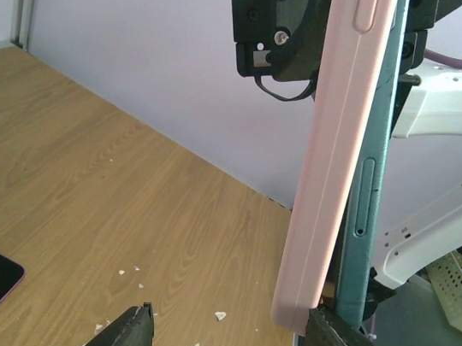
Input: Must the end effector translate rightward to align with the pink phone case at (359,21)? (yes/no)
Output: Yes.
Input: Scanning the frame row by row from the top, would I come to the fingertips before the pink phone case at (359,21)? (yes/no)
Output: No.
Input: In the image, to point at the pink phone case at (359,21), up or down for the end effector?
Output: Up.
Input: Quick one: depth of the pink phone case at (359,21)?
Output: 7.7 cm.
